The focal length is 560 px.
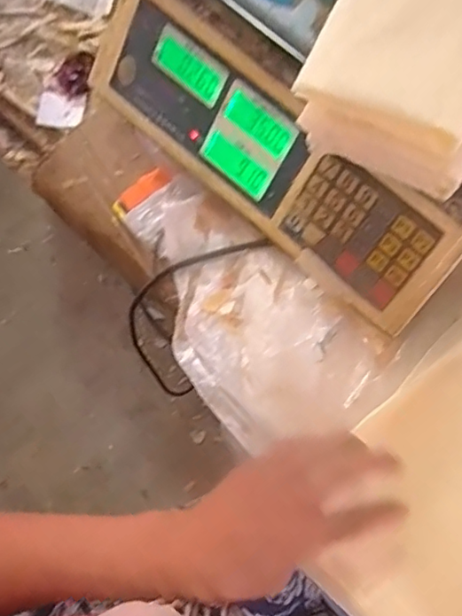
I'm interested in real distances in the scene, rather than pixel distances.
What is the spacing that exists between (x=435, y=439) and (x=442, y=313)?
102 millimetres

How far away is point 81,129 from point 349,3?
0.975 feet

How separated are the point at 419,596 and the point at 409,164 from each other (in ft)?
0.957

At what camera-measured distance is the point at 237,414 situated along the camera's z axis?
1.443 feet

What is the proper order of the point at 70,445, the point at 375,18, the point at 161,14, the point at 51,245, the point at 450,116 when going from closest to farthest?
the point at 450,116
the point at 375,18
the point at 161,14
the point at 70,445
the point at 51,245

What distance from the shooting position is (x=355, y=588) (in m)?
0.371

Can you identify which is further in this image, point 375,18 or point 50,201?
point 50,201

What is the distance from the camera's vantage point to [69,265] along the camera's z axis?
1.039 m

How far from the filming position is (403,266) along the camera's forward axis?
16.04 inches

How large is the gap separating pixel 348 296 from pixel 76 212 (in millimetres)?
275

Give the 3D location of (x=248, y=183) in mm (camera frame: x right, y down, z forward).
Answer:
(16, -97, 459)

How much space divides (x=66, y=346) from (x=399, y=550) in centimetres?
74.5

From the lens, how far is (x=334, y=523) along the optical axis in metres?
0.325

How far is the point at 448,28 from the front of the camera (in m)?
0.324

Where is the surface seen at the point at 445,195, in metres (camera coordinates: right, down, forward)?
(0.136, -0.070, 0.346)

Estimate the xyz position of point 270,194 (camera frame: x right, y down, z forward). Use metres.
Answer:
(0.033, -0.086, 0.449)

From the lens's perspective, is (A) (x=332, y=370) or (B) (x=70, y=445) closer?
(A) (x=332, y=370)

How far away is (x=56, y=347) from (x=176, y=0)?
0.672 metres

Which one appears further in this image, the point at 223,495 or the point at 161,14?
the point at 161,14

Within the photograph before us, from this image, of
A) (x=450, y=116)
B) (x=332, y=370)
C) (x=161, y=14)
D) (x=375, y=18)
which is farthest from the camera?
(x=161, y=14)

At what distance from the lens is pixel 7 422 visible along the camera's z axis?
962 mm

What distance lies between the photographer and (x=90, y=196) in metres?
0.552

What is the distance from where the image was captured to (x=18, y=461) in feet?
3.075
